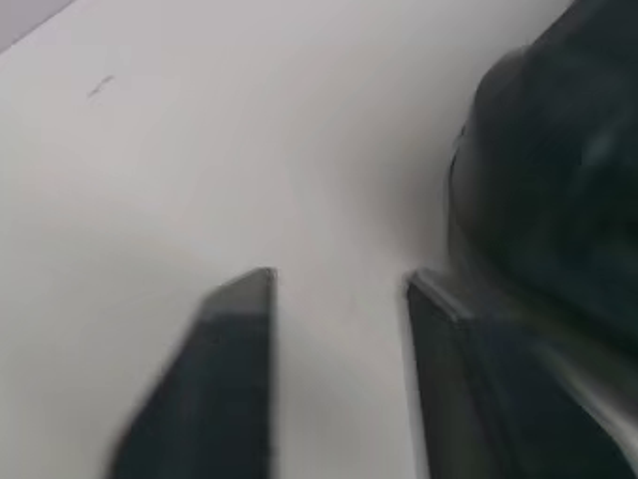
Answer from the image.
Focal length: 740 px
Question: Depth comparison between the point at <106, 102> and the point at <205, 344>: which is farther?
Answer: The point at <106, 102>.

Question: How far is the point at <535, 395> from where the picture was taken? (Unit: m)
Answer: About 0.068 meters.

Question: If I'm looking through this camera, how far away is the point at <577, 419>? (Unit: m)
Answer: About 0.066 meters.

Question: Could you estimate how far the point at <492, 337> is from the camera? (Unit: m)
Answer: About 0.076 meters.

